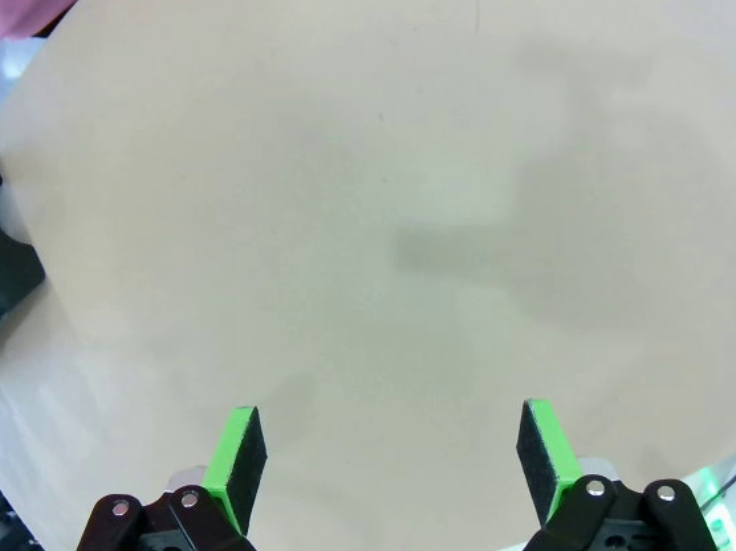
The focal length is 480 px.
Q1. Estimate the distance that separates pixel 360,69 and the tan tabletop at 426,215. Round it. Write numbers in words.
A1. Four inches

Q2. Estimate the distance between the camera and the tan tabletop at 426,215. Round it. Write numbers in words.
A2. Twelve inches

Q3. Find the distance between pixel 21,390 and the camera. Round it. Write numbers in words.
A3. Eighteen inches

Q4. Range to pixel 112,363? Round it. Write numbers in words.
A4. Sixteen inches

